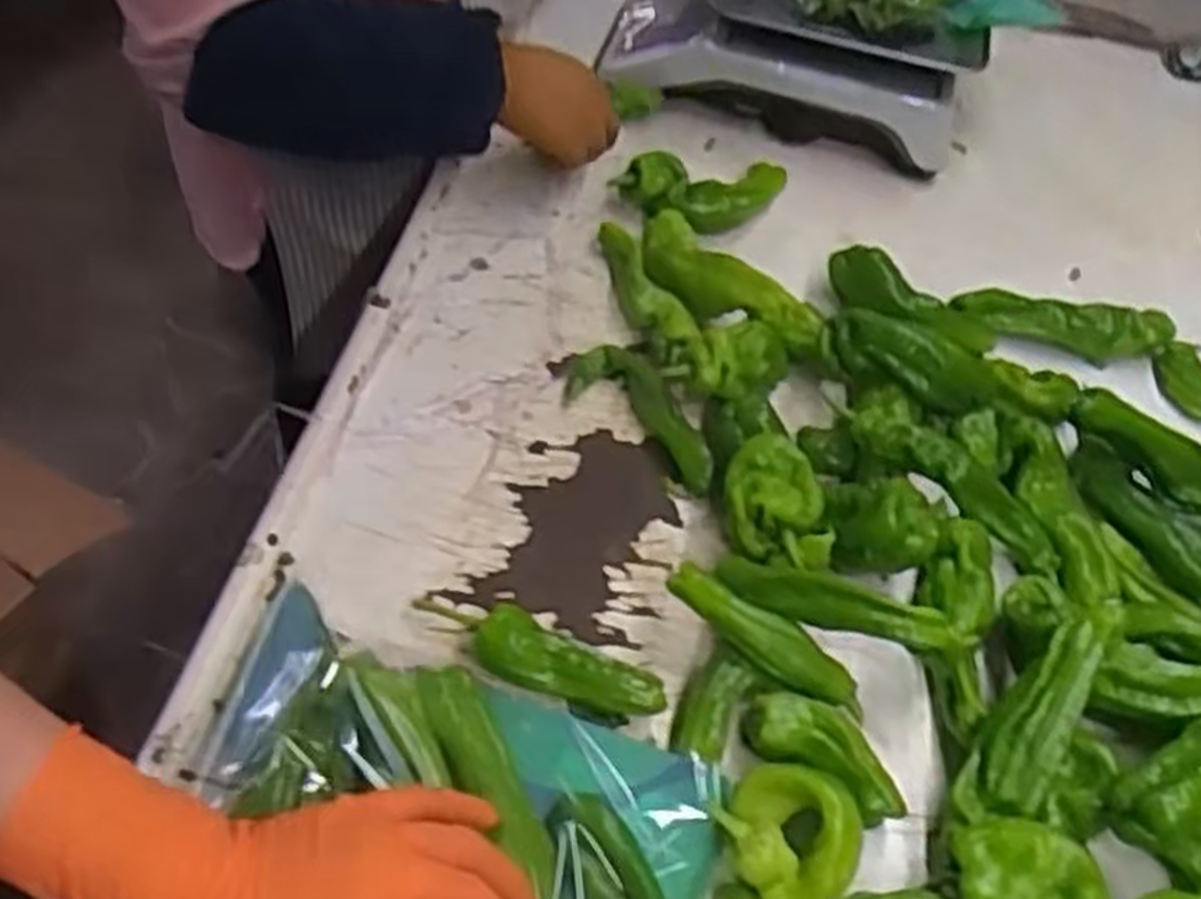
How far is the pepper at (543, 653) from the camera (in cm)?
61.1
